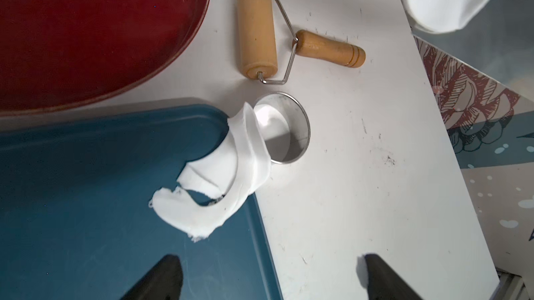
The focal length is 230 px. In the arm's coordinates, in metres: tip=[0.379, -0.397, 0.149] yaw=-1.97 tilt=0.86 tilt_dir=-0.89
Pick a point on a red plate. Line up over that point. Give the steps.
Red plate: at (78, 15)
Where the gripper would land: (208, 230)
Error right in the image ≈ -0.120 m
Error up in the image ≈ 0.169 m
Image right, in the arm's axes = (cos(yaw), sin(yaw)) = (cos(-1.97), sin(-1.97)) = (-0.389, -0.921)
Image up, in the arm's axes = (-sin(yaw), cos(yaw)) = (0.921, -0.389)
Move = error right · image right + error up · image up = -0.120 · (-0.389, -0.921) + 0.169 · (0.921, -0.389) = (0.202, 0.045) m
New position = tip + move = (0.379, -0.397) + (0.202, 0.045) = (0.581, -0.352) m
Length of the move = √(0.202² + 0.045²) = 0.207 m
Lined up already (within 0.02 m)? 0.207 ≥ 0.02, so no
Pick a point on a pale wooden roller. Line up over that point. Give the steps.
Pale wooden roller: at (258, 57)
Where the gripper would land: (208, 230)
Error right in the image ≈ 0.033 m
Error up in the image ≈ 0.155 m
Image right, in the arm's axes = (cos(yaw), sin(yaw)) = (cos(-1.97), sin(-1.97)) = (-0.389, -0.921)
Image up, in the arm's axes = (-sin(yaw), cos(yaw)) = (0.921, -0.389)
Move = error right · image right + error up · image up = 0.033 · (-0.389, -0.921) + 0.155 · (0.921, -0.389) = (0.130, -0.091) m
New position = tip + move = (0.379, -0.397) + (0.130, -0.091) = (0.509, -0.488) m
Length of the move = √(0.130² + (-0.091)²) = 0.159 m
Lined up already (within 0.02 m)? 0.159 ≥ 0.02, so no
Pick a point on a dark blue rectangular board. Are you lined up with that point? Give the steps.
Dark blue rectangular board: at (62, 235)
Where the gripper would land: (208, 230)
Error right in the image ≈ -0.101 m
Error up in the image ≈ 0.002 m
Image right, in the arm's axes = (cos(yaw), sin(yaw)) = (cos(-1.97), sin(-1.97)) = (-0.389, -0.921)
Image up, in the arm's axes = (-sin(yaw), cos(yaw)) = (0.921, -0.389)
Move = error right · image right + error up · image up = -0.101 · (-0.389, -0.921) + 0.002 · (0.921, -0.389) = (0.041, 0.092) m
New position = tip + move = (0.379, -0.397) + (0.041, 0.092) = (0.420, -0.305) m
Length of the move = √(0.041² + 0.092²) = 0.101 m
Lined up (within 0.02 m)? 0.101 ≥ 0.02, so no
